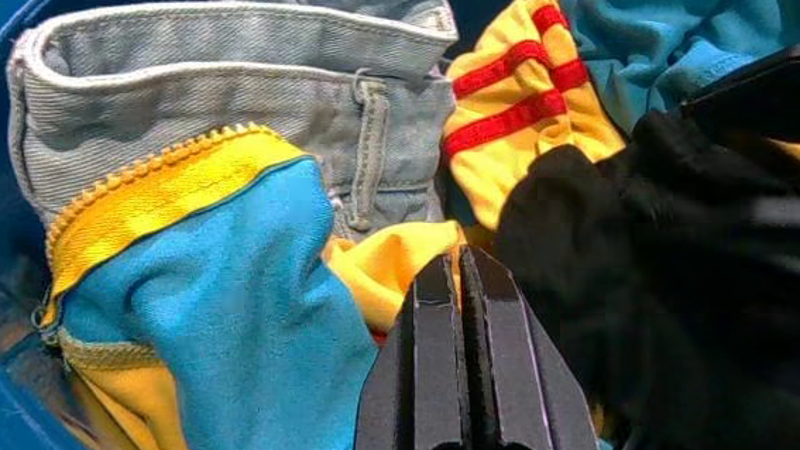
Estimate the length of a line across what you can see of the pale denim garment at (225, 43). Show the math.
Actual size ≈ 12.8 cm
Edge pixels: (23, 34), (440, 53)
Size in the image = √((440 - 23)² + (53 - 34)²) = 417 px
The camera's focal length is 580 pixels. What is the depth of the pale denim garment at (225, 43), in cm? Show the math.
Distance = focal length · actual size / size in the image = 580 · 12.8 / 417 = 17.8 cm
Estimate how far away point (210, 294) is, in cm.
13.7
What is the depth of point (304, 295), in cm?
14.2
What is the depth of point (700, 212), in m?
0.144
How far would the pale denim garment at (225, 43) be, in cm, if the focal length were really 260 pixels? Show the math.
Distance = focal length · actual size / size in the image = 260 · 12.8 / 417 = 8.0 cm
